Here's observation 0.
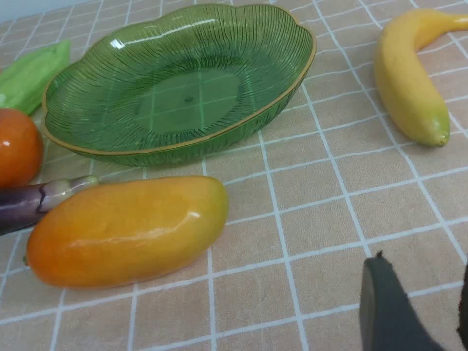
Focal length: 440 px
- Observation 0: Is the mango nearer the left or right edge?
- Left
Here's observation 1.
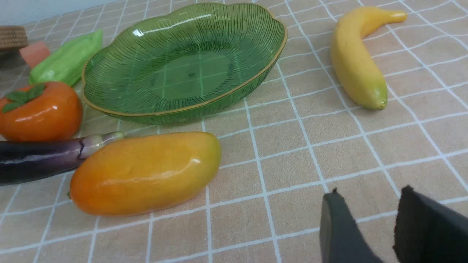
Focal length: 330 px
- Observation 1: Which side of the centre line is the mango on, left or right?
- Left
